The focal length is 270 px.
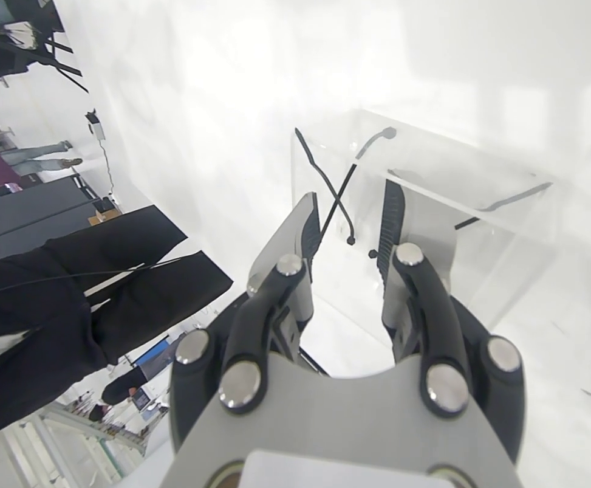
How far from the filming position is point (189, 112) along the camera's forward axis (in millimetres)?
228

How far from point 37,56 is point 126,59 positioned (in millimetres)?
2248

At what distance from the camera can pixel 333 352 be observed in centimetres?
28.4

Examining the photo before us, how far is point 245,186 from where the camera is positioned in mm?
230

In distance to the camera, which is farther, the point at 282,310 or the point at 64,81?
the point at 64,81

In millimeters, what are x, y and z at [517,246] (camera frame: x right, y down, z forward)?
(92, 2, 100)

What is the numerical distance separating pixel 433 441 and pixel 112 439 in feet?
18.048

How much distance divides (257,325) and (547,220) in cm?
10.7

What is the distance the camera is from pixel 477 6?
65mm

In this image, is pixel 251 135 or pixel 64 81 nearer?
pixel 251 135

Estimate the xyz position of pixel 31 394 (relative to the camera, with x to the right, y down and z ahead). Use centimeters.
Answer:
(-52.1, 28.7, 72.7)

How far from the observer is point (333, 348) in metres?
0.280

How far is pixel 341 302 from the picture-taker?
224 millimetres

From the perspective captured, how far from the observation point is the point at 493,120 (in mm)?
80

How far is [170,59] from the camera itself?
20.4 centimetres

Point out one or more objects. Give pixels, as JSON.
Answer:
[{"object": "small clear box", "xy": [437, 194]}]

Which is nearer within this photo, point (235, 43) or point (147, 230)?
point (235, 43)

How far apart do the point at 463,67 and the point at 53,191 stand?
5473 millimetres
